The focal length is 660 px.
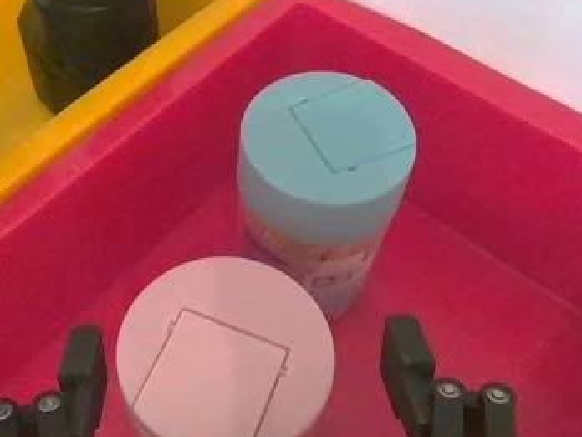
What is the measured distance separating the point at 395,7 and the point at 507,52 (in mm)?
43

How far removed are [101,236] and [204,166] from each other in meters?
0.052

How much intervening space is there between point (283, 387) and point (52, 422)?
0.050 meters

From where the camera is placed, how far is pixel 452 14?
23.1 centimetres

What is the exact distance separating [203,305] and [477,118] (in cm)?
12.5

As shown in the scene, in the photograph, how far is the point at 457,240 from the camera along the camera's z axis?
0.871 feet

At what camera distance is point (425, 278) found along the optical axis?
0.838 ft

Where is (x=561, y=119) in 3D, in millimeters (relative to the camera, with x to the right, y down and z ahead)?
(85, -31, 219)

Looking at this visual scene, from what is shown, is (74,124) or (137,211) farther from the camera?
(137,211)

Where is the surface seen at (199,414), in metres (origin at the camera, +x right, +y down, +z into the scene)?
(-0.019, 0.041, 0.138)

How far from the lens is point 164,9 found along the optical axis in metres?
0.289

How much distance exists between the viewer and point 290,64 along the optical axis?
259 mm

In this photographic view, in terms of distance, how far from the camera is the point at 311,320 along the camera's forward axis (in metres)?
0.153

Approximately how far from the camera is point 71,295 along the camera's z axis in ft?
0.721

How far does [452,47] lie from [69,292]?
157 millimetres

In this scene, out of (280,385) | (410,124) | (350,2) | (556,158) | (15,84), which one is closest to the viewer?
(280,385)

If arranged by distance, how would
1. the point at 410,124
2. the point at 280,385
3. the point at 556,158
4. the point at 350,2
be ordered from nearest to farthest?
1. the point at 280,385
2. the point at 410,124
3. the point at 556,158
4. the point at 350,2

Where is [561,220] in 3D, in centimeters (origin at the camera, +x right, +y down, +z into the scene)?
(9.0, 0.1, 23.3)

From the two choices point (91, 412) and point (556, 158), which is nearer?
point (91, 412)

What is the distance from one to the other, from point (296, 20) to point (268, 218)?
96 mm

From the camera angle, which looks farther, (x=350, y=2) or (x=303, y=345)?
(x=350, y=2)

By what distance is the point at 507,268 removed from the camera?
260 mm

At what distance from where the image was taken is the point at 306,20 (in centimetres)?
24.6
